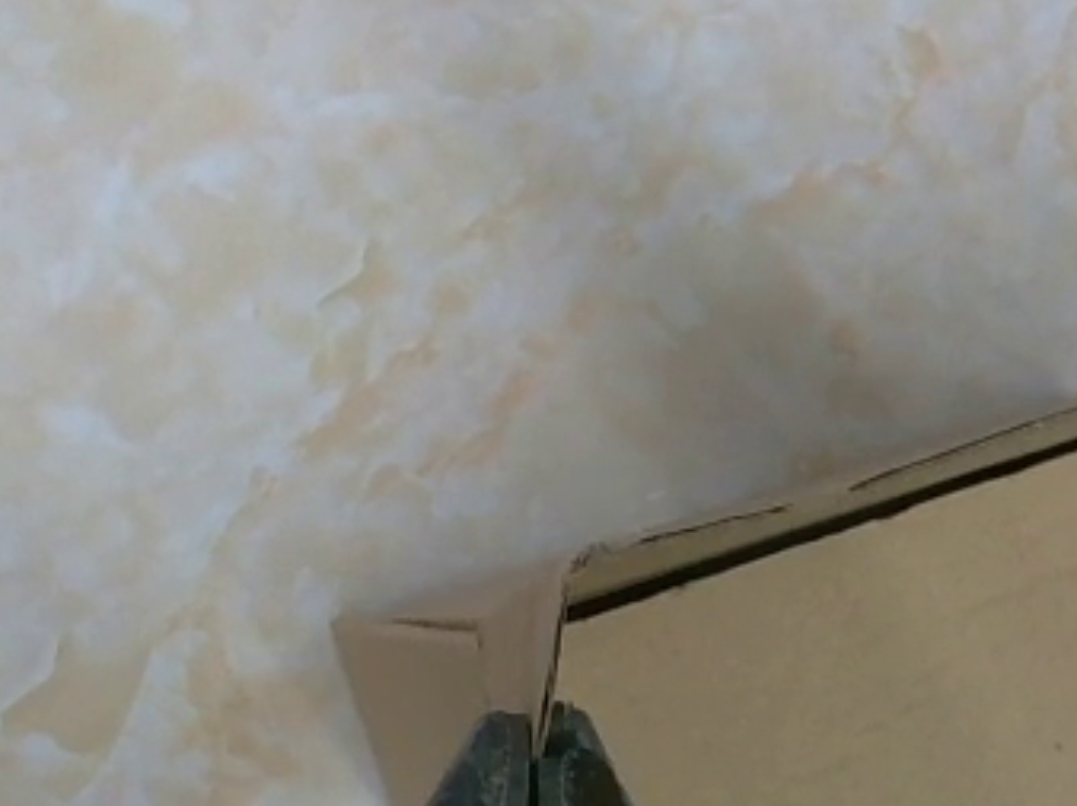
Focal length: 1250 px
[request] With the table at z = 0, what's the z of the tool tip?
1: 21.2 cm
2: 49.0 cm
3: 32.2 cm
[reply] 1
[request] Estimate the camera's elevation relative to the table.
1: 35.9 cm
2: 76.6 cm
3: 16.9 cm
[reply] 1
